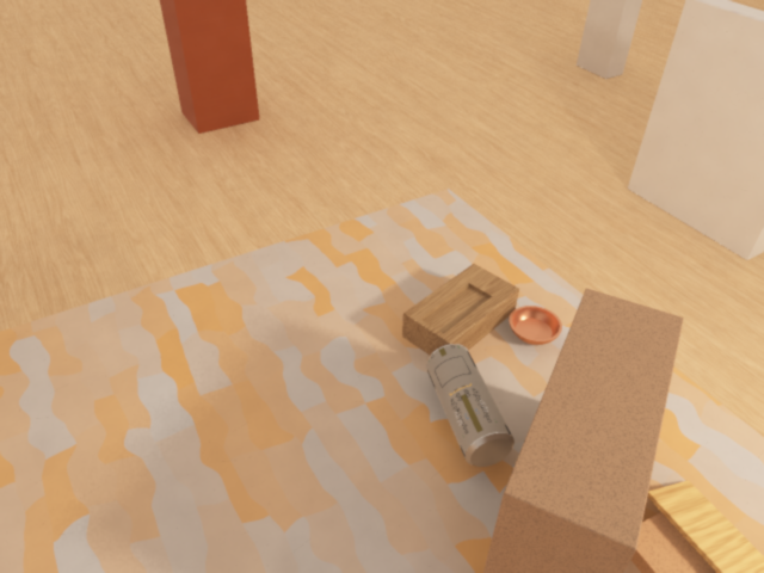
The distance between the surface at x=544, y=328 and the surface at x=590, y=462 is 36 cm.
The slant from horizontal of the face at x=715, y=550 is 22 deg.
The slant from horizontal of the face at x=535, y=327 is 0 deg.
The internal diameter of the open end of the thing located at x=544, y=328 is 6 cm.
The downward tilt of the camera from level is 40 deg.
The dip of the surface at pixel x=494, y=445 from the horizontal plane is 89 deg.
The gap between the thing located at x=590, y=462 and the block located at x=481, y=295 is 12 cm.
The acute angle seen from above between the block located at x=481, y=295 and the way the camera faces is 43 deg.
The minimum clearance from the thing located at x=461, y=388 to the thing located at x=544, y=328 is 8 cm.
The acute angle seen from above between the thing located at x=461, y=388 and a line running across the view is 75 deg.
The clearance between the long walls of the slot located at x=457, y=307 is 4 cm.
